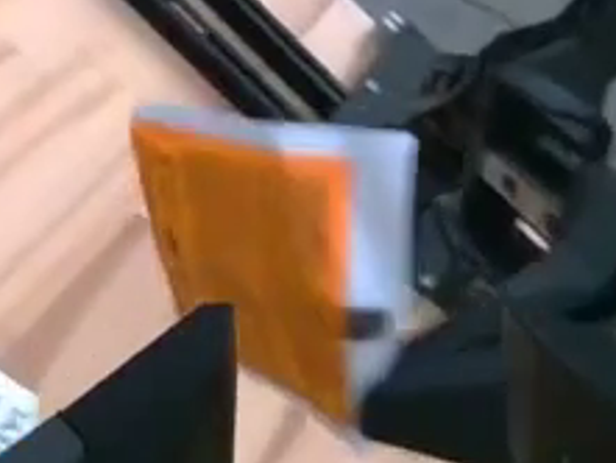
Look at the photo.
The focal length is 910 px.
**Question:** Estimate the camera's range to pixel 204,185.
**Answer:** Along the camera's viewing axis, pixel 204,185 is 16.4 cm out.

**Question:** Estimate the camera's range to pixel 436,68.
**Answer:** Along the camera's viewing axis, pixel 436,68 is 65.2 cm out.

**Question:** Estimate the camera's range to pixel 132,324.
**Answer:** Along the camera's viewing axis, pixel 132,324 is 47.3 cm out.

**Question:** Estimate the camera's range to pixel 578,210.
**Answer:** Along the camera's viewing axis, pixel 578,210 is 20.4 cm out.

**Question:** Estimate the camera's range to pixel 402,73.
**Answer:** Along the camera's viewing axis, pixel 402,73 is 66.4 cm out.

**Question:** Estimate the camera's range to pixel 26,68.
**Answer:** Along the camera's viewing axis, pixel 26,68 is 50.1 cm out.

